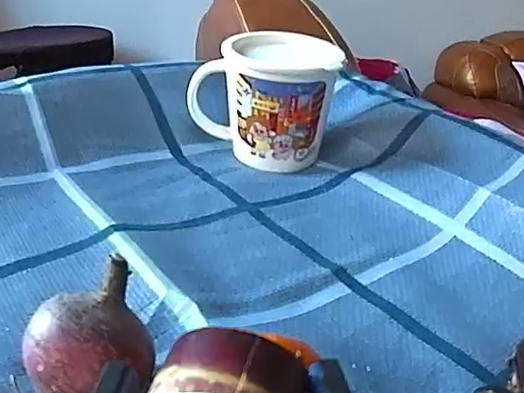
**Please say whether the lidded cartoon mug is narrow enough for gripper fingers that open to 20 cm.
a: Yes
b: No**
a: Yes

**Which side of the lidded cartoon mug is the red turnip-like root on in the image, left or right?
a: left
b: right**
a: left

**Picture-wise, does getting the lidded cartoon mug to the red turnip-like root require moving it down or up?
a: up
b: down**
b: down

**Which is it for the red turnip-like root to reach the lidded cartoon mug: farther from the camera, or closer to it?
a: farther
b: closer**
a: farther

